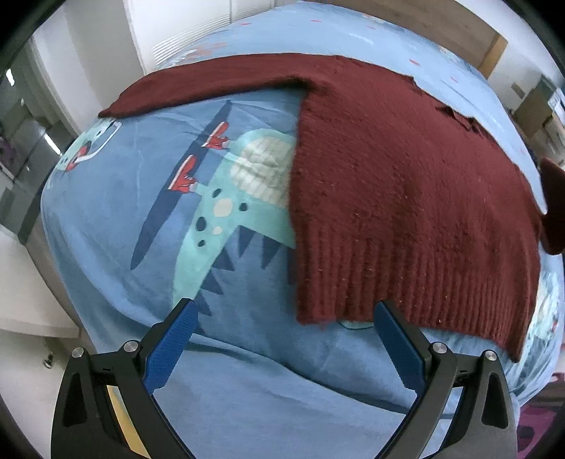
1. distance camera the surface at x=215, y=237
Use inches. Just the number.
7.9
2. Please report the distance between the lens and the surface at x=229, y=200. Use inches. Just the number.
8.3
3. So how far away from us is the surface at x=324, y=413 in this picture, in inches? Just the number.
6.5
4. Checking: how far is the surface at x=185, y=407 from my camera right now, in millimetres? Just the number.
143
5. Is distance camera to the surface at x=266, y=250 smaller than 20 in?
Yes.
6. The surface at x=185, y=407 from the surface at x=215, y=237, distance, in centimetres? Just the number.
17.4
